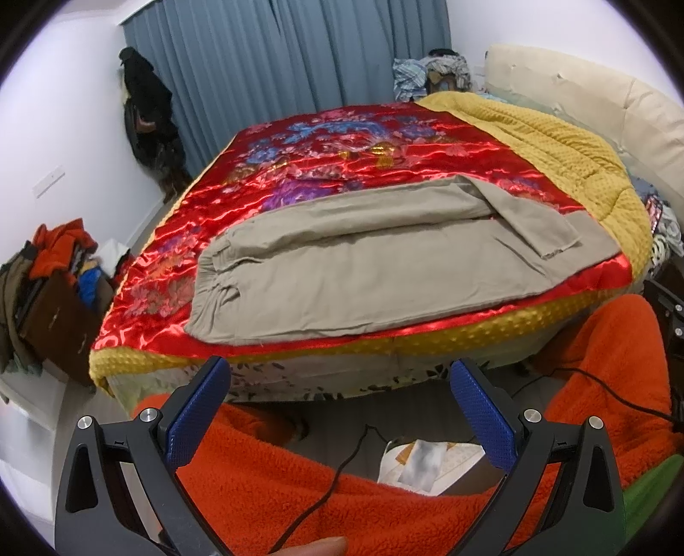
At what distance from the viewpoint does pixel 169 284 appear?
0.499 m

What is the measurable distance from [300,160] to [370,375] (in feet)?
2.200

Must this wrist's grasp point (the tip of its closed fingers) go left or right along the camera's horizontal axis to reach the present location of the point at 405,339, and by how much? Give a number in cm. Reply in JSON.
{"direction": "right", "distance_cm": 9.0}

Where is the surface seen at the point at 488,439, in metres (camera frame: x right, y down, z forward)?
(0.052, 0.054, 0.070)

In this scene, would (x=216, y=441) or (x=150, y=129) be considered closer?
(x=216, y=441)

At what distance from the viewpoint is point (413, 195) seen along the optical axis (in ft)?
1.790

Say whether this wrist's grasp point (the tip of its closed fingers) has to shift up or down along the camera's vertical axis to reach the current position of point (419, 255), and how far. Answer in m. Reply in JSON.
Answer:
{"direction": "up", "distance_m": 0.081}

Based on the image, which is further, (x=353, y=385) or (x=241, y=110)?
(x=241, y=110)

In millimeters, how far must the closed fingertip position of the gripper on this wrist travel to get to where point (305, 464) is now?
171

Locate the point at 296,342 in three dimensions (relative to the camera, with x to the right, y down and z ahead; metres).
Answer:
(-0.059, 0.082, 0.358)

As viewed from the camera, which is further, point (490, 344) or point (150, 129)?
point (150, 129)

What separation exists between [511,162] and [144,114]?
279.8 centimetres

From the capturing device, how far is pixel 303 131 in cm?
118.9

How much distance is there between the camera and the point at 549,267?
35.3 cm

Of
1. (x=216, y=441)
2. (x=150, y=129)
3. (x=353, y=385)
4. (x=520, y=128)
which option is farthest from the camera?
(x=150, y=129)

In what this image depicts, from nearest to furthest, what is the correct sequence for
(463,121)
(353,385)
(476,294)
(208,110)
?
1. (476,294)
2. (353,385)
3. (463,121)
4. (208,110)

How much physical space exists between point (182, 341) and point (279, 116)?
2.579 metres

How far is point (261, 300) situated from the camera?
393 mm

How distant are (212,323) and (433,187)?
20.63 inches

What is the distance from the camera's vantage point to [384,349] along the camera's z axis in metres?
0.356

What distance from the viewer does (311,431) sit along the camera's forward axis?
2.232 ft

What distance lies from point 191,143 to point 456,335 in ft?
10.144

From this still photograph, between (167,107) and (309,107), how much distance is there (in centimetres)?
147.7

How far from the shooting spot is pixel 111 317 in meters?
0.474

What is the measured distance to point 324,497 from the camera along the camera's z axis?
0.552ft

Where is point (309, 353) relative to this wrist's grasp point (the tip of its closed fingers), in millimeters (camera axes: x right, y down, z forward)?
(-42, 65, 238)

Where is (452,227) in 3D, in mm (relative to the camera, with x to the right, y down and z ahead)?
(219, -109, 470)
